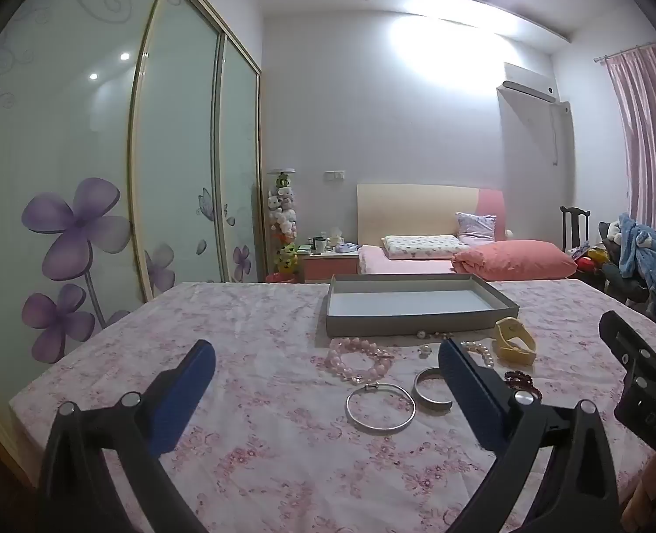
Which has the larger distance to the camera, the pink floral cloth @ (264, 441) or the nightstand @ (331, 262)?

The nightstand.

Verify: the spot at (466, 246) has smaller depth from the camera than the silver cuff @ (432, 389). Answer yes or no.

No.

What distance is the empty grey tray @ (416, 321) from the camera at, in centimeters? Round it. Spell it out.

Thirty-seven centimetres.

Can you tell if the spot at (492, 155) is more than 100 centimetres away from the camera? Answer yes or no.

Yes.

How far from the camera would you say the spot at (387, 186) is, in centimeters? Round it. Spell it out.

Two hundred twenty-six centimetres.

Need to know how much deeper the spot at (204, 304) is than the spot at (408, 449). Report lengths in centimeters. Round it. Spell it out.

Thirty-three centimetres.

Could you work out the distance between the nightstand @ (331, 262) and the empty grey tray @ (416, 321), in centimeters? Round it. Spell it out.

One hundred seventy-nine centimetres.

